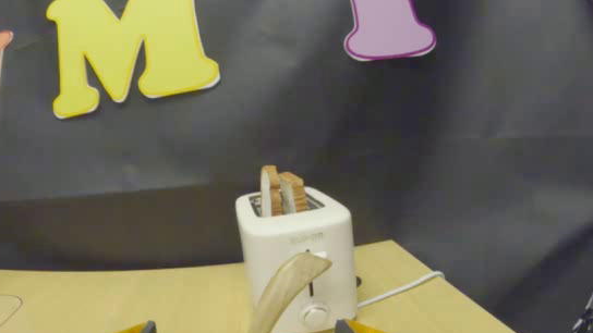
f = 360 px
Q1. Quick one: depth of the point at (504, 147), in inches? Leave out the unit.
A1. 24.1

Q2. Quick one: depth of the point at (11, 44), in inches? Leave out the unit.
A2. 24.0

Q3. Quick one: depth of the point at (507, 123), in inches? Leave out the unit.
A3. 23.7

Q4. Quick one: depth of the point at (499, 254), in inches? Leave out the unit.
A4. 25.4

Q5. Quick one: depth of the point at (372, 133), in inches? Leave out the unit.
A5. 24.8

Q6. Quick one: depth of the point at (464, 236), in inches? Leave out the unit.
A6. 25.5

